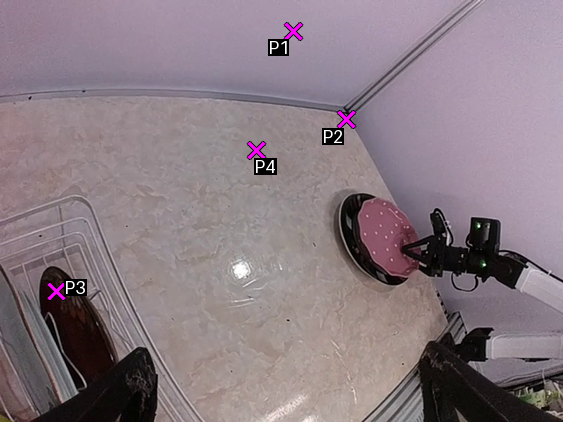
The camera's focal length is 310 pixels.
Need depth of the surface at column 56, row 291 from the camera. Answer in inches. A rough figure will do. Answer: Its depth is about 10 inches.
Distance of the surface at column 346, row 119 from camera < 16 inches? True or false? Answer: False.
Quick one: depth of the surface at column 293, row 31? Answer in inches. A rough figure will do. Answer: Maybe 22 inches.
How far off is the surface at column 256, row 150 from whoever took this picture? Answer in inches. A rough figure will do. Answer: 24 inches, roughly.
